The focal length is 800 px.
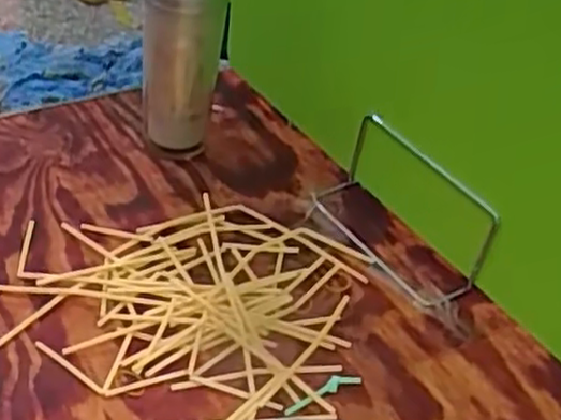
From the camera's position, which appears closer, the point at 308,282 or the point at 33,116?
the point at 308,282

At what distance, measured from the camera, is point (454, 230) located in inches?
31.44

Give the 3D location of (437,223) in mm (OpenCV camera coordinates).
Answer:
(144, 15, 791)

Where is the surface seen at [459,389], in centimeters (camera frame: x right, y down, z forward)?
(12.4, 12.6, 57.7)

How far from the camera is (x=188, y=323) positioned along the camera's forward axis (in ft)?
1.844

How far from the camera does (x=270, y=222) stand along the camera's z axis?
0.670 m

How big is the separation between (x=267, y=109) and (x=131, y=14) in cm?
130.1

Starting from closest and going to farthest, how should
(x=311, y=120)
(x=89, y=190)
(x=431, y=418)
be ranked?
(x=431, y=418) → (x=89, y=190) → (x=311, y=120)

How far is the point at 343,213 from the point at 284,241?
0.232ft

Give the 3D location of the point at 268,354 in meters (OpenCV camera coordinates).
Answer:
(-0.008, 0.103, 0.570)

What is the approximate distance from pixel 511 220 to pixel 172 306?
529 mm

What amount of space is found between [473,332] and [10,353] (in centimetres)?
34.4

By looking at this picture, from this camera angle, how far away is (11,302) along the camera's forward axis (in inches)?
22.68

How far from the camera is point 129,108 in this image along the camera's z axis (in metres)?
0.785

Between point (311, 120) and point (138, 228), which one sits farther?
point (311, 120)

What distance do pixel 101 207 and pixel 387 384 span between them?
27.7cm

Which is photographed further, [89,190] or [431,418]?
[89,190]

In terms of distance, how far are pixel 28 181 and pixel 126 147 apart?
9.8 centimetres

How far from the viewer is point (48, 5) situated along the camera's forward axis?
197.4 centimetres

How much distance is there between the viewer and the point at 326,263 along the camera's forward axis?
0.647 meters

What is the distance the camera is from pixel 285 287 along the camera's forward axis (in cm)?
61.0

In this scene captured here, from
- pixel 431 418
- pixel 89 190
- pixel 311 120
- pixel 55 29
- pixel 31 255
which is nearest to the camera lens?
pixel 431 418

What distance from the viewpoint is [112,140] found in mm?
744
